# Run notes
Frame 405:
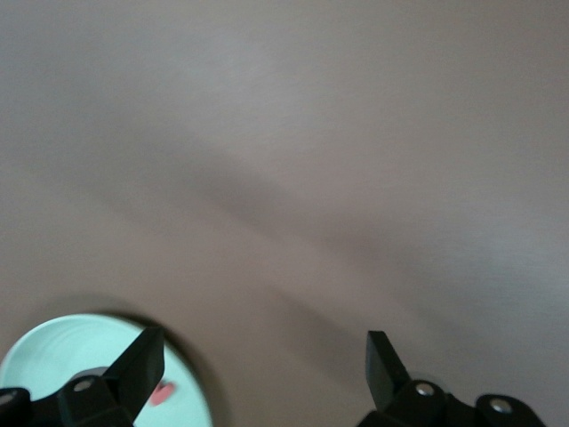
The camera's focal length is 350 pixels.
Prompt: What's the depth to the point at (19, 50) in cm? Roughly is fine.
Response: 28

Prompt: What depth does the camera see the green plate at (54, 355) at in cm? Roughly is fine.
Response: 31

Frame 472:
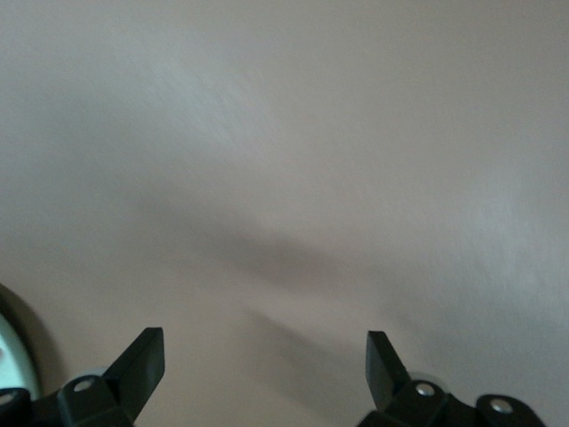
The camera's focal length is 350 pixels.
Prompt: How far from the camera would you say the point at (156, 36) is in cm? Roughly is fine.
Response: 22

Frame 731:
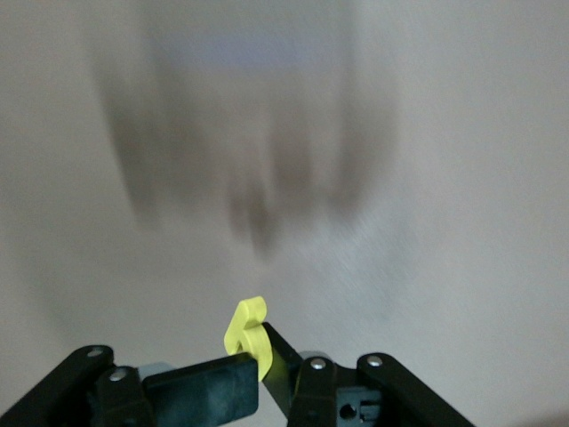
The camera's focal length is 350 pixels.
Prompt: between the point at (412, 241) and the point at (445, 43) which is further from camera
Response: point at (412, 241)

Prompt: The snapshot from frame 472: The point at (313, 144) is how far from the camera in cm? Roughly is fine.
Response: 21

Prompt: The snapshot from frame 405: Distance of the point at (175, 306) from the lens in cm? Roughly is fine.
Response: 29

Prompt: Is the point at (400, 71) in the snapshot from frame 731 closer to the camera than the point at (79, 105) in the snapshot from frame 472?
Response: Yes

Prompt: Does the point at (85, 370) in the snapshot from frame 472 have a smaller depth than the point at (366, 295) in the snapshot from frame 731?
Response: No

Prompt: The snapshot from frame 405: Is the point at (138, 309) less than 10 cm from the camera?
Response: No

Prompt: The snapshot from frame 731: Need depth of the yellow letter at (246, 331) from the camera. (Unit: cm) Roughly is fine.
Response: 14

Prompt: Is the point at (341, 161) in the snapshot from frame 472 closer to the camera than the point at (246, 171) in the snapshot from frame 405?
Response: Yes

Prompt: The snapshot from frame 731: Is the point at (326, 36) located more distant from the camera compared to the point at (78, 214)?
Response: No

